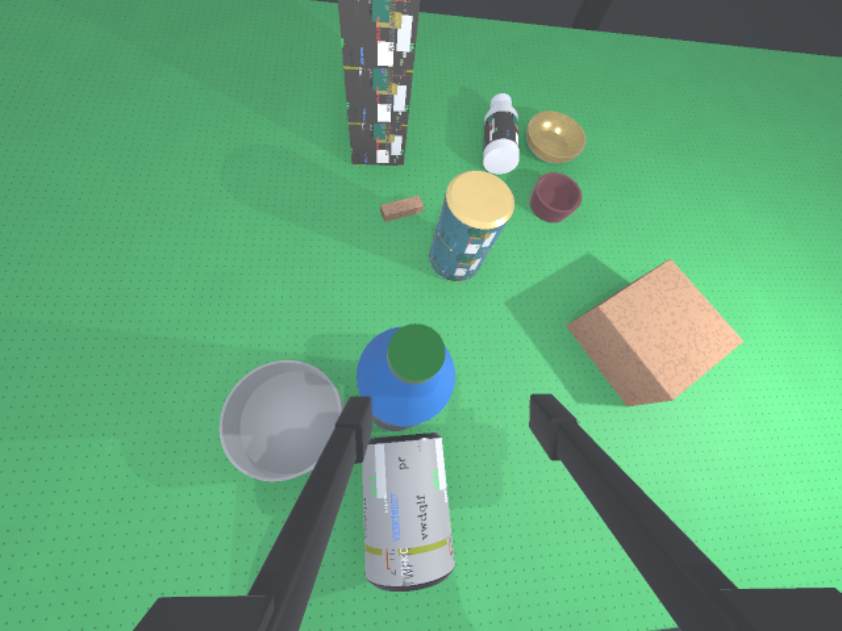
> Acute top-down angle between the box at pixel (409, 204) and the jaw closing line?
21 deg
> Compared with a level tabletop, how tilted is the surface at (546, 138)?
0 deg
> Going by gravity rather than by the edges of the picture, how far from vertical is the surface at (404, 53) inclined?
0 deg
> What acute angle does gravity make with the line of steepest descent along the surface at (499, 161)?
0 deg
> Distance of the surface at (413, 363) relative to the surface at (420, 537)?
17.3 cm
